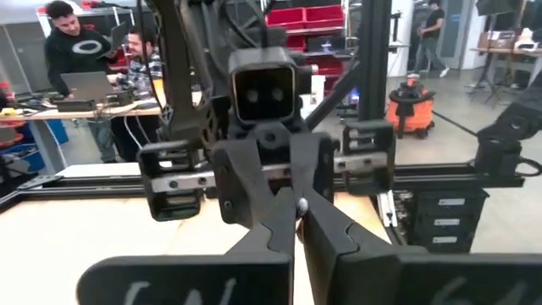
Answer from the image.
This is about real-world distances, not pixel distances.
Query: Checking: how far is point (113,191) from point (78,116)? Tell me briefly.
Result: The straight-line distance between point (113,191) and point (78,116) is 1.55 meters.
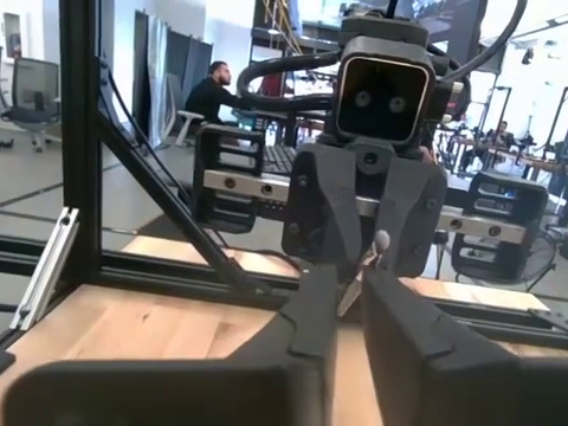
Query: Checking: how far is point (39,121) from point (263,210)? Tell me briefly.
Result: The straight-line distance between point (39,121) and point (263,210) is 4.98 meters.
